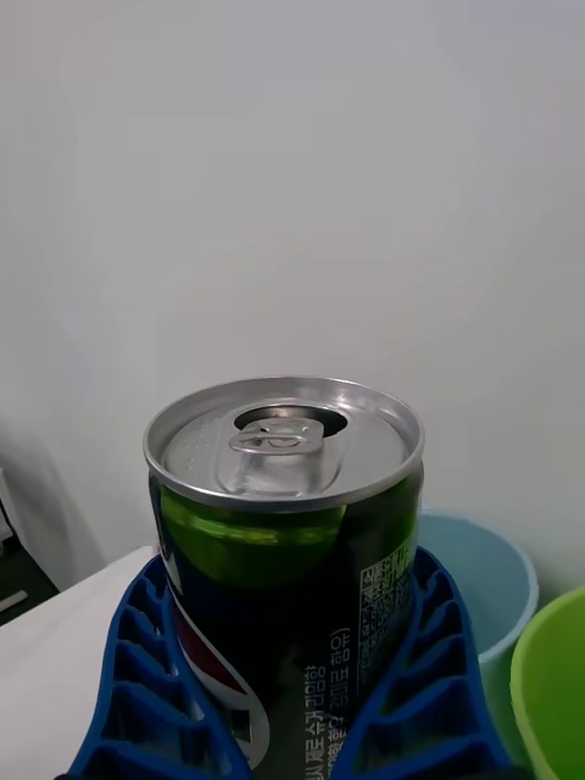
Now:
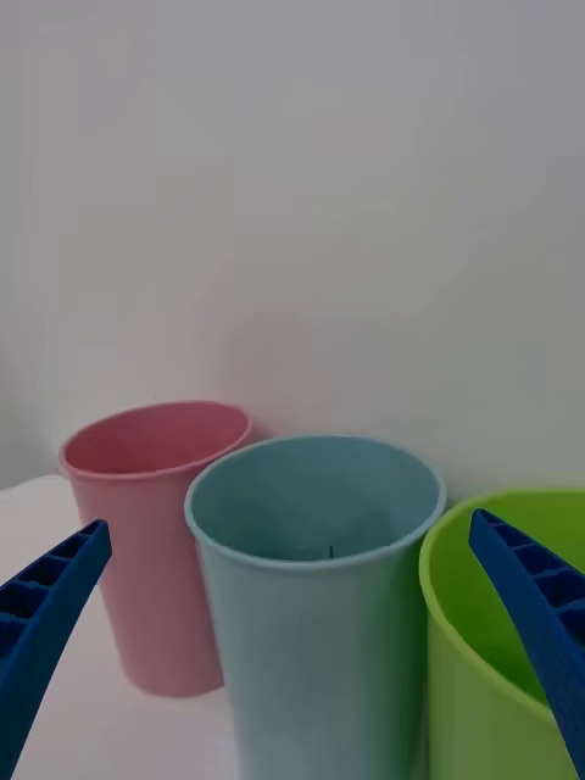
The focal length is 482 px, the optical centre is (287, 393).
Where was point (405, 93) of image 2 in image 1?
[445, 178]
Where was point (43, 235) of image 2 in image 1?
[134, 329]
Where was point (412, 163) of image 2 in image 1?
[463, 242]
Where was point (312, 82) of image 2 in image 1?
[355, 177]
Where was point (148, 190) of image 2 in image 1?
[218, 285]
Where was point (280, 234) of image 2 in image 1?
[343, 317]
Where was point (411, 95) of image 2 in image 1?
[452, 179]
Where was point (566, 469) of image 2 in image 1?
out of view
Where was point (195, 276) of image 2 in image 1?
[269, 358]
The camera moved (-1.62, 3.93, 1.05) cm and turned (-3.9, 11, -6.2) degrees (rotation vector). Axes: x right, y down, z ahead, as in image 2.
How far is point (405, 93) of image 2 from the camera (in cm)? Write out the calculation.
Match in image 1: (445, 178)
Lens distortion: too large to triangulate
Estimated depth ≈ 29.6 cm
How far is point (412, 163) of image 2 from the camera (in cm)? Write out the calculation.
Match in image 1: (463, 242)
Lens distortion: small
With the camera's turn undone = (463, 242) rotated by (3.9, -11, 6.2) degrees = (383, 229)
Parallax in y = 229 − 163 = 66 px
Pixels from centre = 229 − 393 = -164 px
Depth = (focal length × move down − pixels from centre × move ahead) / parallax = (482 × 3.93 − (-164) × 1.05) / 66 = (1894.26 − (-172.2)) / 66 = 2066.46 / 66 = 31.3 cm
